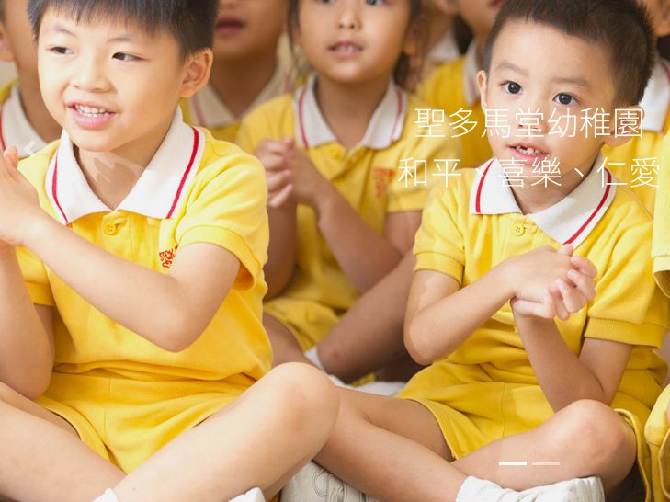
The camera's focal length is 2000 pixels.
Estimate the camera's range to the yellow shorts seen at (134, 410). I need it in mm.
It's 1741 mm away.
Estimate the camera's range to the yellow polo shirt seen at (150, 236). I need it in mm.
It's 1757 mm away.
